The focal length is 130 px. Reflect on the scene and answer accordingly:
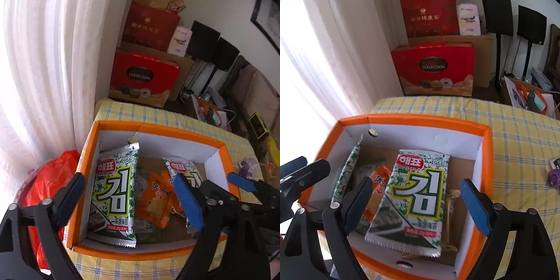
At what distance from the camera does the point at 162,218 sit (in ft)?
0.564

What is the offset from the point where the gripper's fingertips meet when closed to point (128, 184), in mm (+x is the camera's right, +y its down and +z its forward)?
(-5, 27, 40)

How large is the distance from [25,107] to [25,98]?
0.026 metres

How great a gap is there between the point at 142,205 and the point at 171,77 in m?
0.519

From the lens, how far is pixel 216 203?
0.228 ft

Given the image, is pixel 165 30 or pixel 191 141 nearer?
pixel 191 141

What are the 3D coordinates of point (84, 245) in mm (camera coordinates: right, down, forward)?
(-57, 116, 102)

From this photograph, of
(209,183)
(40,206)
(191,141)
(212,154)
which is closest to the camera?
(40,206)

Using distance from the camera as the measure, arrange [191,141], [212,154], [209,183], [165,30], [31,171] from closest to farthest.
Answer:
[209,183] < [191,141] < [212,154] < [31,171] < [165,30]

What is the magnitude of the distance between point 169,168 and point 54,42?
277mm

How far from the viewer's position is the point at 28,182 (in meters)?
0.261

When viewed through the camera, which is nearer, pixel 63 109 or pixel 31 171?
pixel 63 109

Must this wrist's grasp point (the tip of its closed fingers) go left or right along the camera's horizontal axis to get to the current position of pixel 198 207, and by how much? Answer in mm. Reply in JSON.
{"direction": "right", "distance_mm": 47}

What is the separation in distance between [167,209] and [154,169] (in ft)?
0.271

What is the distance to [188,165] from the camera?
9.45 inches

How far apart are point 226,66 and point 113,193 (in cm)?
102.5

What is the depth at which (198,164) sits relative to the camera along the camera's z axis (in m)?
0.277

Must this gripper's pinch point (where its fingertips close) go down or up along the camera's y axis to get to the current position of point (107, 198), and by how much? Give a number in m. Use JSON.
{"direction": "down", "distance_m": 0.048}

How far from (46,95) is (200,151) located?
1.044 ft

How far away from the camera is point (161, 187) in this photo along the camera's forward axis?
0.667 feet

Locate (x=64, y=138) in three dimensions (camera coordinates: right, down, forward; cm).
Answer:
(-20.5, -0.2, 32.3)

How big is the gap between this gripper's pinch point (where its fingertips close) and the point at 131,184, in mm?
46

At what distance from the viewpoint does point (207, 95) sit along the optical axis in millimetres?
852

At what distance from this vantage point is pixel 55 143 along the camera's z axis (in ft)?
1.054

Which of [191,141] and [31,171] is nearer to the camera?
[191,141]

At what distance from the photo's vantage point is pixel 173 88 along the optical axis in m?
0.669

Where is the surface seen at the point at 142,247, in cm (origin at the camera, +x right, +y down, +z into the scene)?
(0.7, 14.4, 13.6)
